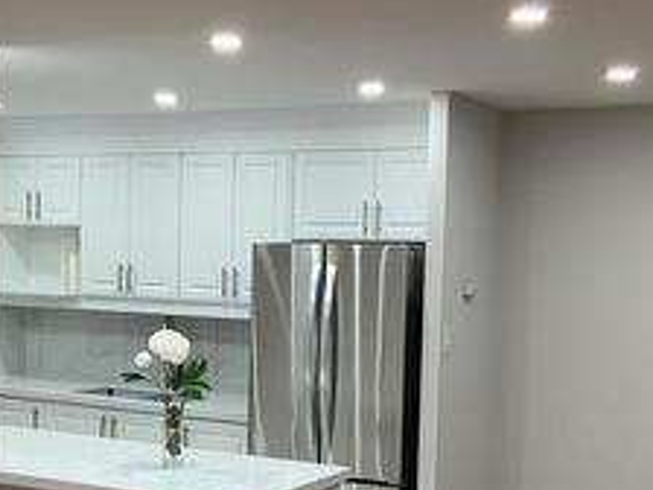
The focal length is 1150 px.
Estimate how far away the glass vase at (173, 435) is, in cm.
414.5
